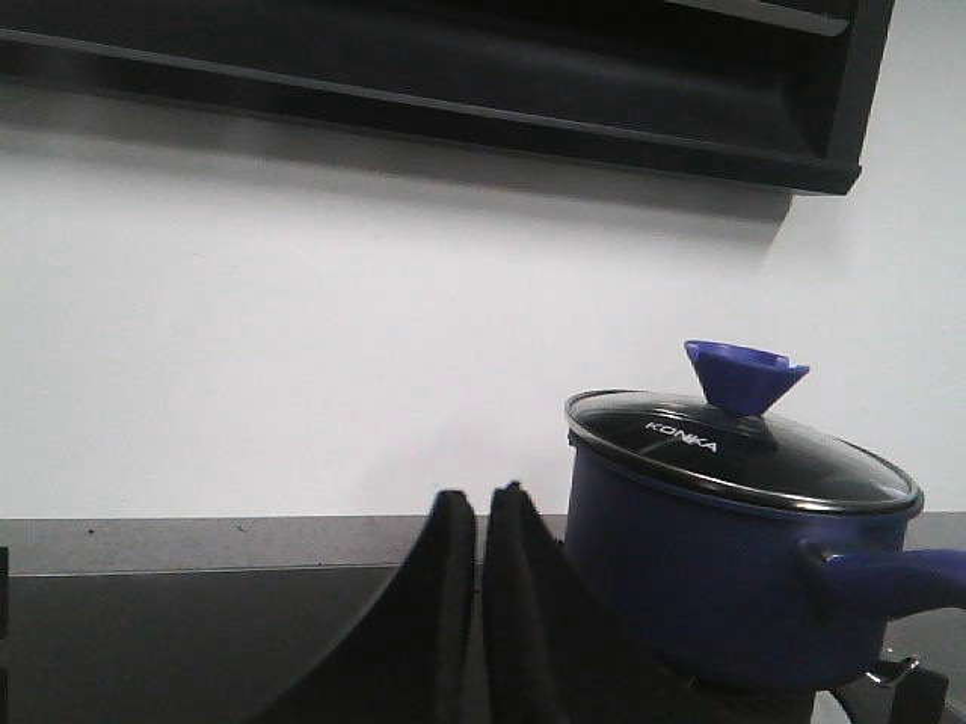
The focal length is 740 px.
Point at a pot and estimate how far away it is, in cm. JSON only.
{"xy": [711, 564], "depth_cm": 31.1}
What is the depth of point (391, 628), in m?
0.075
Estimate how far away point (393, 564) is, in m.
0.534
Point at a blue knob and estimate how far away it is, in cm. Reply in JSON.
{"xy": [744, 374], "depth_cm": 35.2}
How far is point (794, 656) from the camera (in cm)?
31.0
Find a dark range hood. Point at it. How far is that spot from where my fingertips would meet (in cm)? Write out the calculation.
Where the fingertips would meet: pixel (481, 543), depth: about 11.6 cm
Dark range hood: pixel (452, 76), depth: about 51.8 cm
Ahead = object depth - fingertip depth = 51.8 - 11.6 = 40.2 cm
Right of the fingertips: about -2.2 cm
Down from the fingertips: about -21.1 cm
Total distance = sqrt(ahead^2 + right^2 + down^2) = sqrt(40.2^2 + (-2.2)^2 + (-21.1)^2) = 45.5 cm
